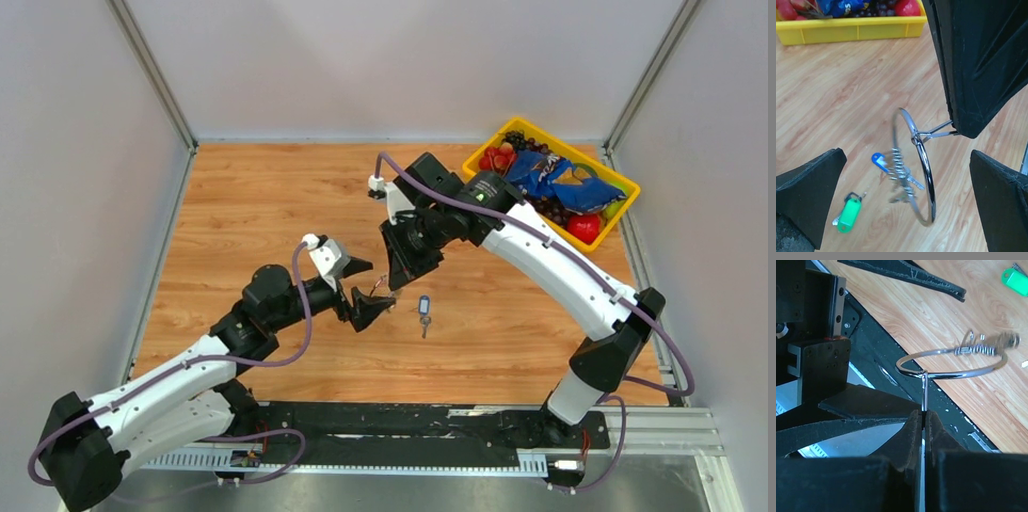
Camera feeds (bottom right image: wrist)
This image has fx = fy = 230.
<question>Is the green-tagged key at (1021,284) nearer to the camera than point (901,329), or the other way round?</question>
<answer>The green-tagged key at (1021,284)</answer>
<question>what depth is point (798,357) at
Give it in metres.</question>
<answer>0.148 metres</answer>
<question>How far is point (778,371) from me, looking through this camera in metres?</question>
<answer>0.151 metres</answer>
<question>Estimate depth: point (992,273). Give it in metres.</question>
<answer>0.304 metres</answer>
<question>Which object, point (804,282) or point (884,351), has more distance to the camera?</question>
<answer>Point (884,351)</answer>
<question>I want to know how far point (906,455) is from the camera. Give it in metres.</question>
<answer>0.072 metres</answer>
